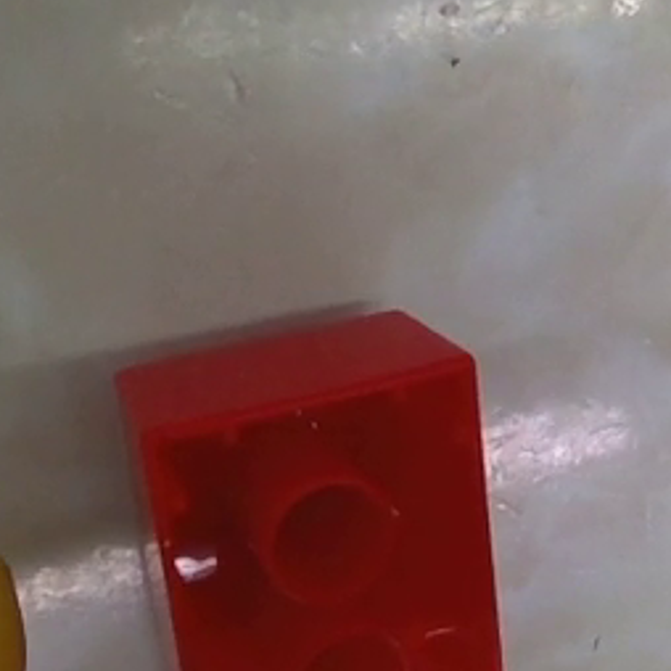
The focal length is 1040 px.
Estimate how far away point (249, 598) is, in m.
0.096
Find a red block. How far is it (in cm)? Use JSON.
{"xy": [313, 463], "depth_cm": 9.6}
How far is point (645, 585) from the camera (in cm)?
13.9
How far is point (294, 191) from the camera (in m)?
0.113
